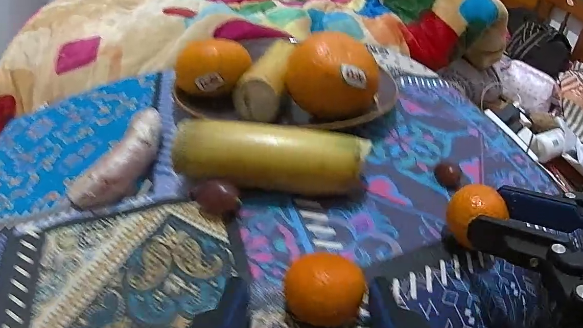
Which is further into the scene, the small orange at [324, 288] or the patterned cloth at [103, 275]? Answer in a sentence.
=> The patterned cloth is more distant.
Estimate the long banana at [264, 162]'s real width, not how big it looks in the image. Report lengths in m. Tell me briefly.
=> Something like 0.037 m.
Find the distance between the brown plate at [374, 114] and the camera. Report lengths in m. Answer in a sentence.
=> The camera is 0.215 m from the brown plate at [374, 114].
What's the depth of the pale sweet potato at [119, 172] in this frame in m? Tell me briefly.
=> Close to 0.164 m.
